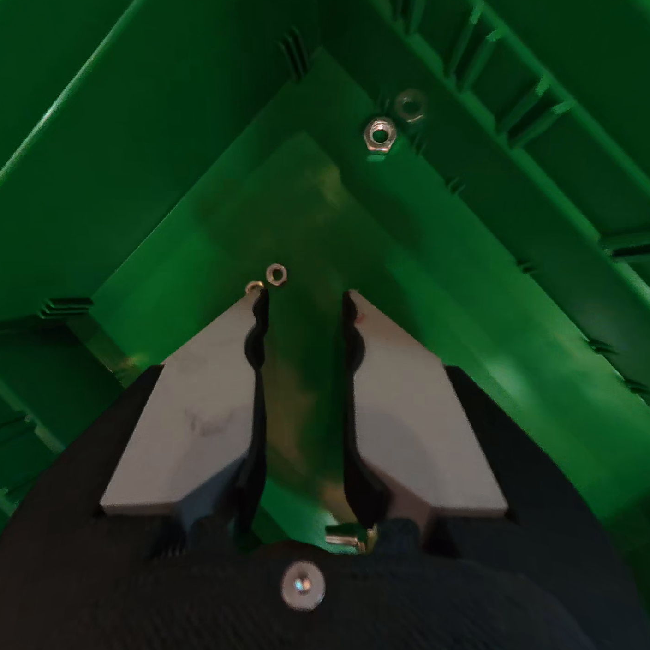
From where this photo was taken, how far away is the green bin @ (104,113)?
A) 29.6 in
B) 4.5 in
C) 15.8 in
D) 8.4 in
B)
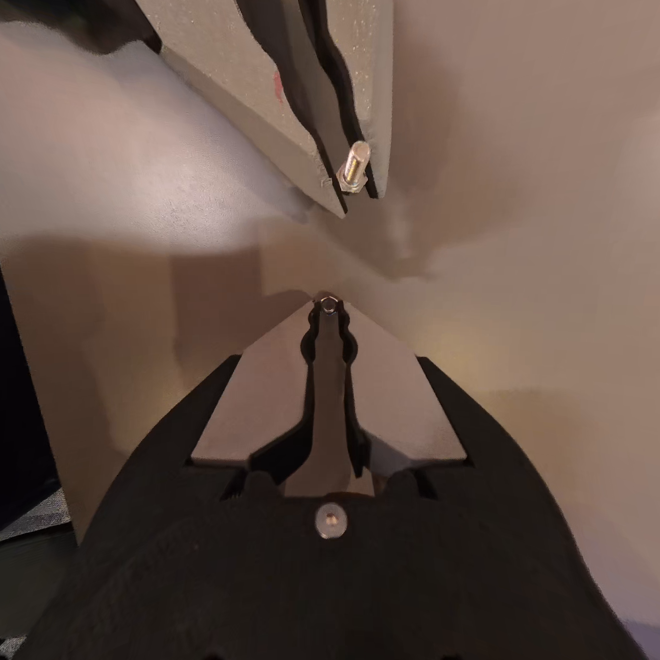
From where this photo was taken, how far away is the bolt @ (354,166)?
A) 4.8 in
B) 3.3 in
B)
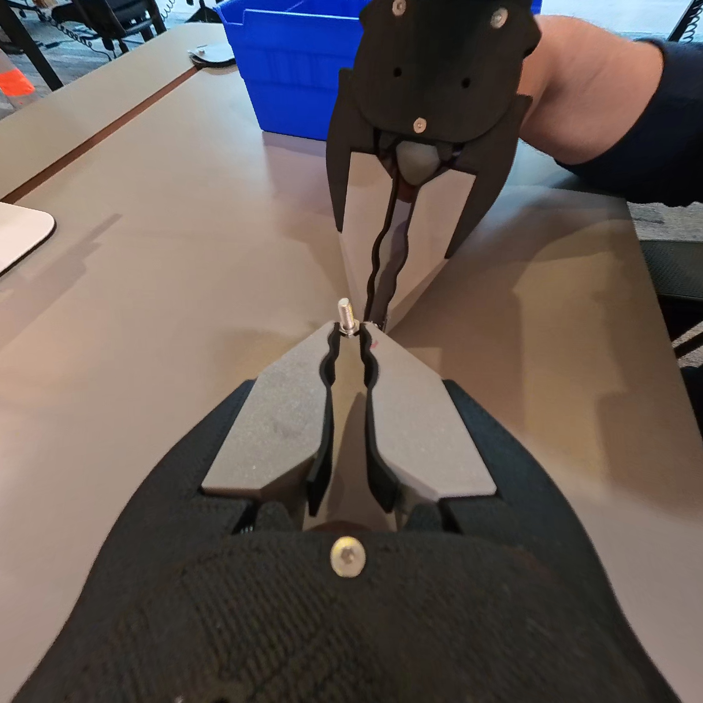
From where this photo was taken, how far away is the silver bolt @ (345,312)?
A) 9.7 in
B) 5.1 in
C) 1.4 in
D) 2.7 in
B)
